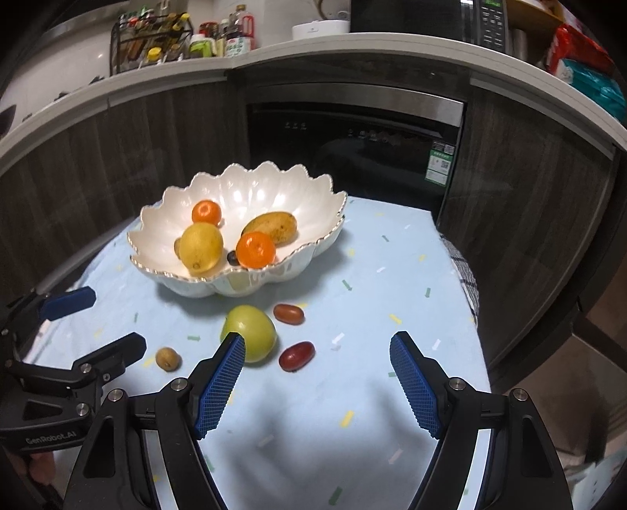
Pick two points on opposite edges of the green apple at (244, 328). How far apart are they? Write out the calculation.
Real size ≈ 4.7 cm
Edge pixels: (227, 313), (271, 352)
Apparent size = √((271 − 227)² + (352 − 313)²) = 59 px
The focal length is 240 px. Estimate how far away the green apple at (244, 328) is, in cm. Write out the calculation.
Distance from the camera = focal length × real size / apparent size = 240 × 4.7 / 59 = 19.1 cm
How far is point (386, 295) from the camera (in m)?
0.26
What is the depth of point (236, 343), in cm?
10.6
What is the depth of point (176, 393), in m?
0.07
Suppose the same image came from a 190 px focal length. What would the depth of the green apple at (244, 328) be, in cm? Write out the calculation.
Distance from the camera = focal length × real size / apparent size = 190 × 4.7 / 59 = 15.1 cm
